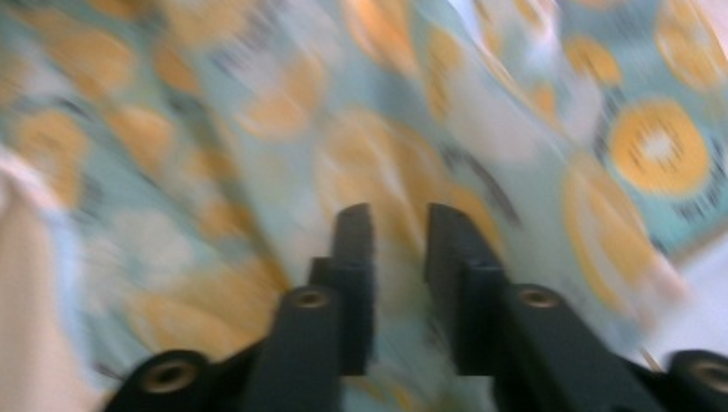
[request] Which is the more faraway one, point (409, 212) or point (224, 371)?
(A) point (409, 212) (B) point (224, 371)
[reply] (A)
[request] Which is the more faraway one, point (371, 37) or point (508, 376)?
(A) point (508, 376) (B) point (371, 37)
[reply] (B)
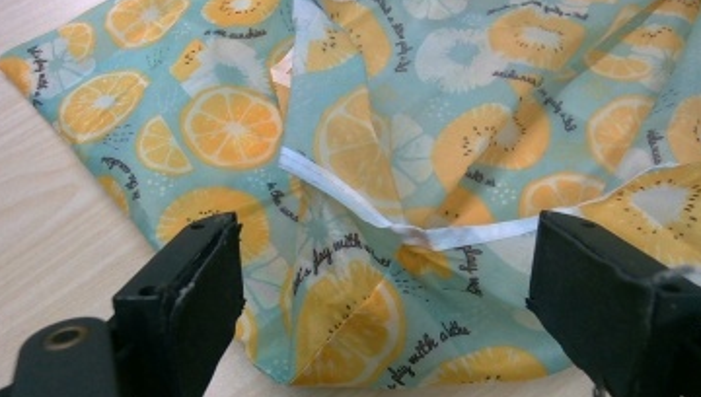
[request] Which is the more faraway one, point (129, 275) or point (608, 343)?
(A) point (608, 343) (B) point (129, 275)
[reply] (B)
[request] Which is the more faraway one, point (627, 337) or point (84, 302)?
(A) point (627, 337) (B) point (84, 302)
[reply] (B)
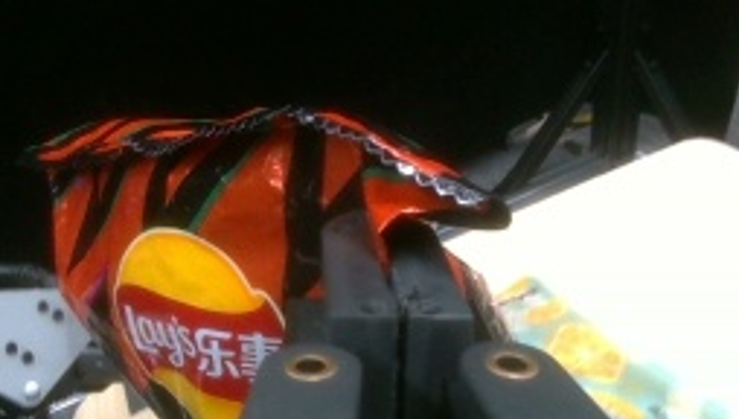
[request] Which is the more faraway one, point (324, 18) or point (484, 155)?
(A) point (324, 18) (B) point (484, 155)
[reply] (B)
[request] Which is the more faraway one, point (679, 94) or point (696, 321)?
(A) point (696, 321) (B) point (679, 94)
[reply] (B)
